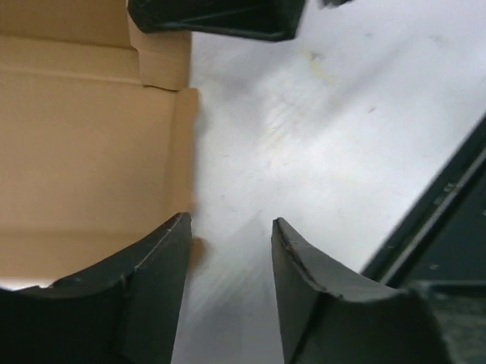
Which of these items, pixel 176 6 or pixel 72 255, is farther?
pixel 72 255

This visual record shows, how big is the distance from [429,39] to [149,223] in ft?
0.746

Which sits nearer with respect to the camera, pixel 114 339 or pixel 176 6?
pixel 114 339

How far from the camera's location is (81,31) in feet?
0.573

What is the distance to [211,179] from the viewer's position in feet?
0.569

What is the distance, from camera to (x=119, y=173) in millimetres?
165

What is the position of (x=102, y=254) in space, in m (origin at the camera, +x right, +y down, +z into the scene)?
(-0.066, 0.034, 0.152)

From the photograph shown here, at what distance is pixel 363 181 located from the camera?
0.189m

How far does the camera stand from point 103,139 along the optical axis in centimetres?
16.9

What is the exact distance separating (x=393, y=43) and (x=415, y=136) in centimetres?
6.9

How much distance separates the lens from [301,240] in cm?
11.1

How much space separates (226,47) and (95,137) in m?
0.094

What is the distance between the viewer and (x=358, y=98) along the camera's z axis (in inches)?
8.10

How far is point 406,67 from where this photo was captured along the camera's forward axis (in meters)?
0.220

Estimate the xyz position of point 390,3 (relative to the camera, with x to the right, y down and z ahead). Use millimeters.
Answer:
(106, -128, 236)

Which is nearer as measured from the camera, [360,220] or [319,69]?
[360,220]

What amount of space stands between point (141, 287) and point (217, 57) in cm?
15.2
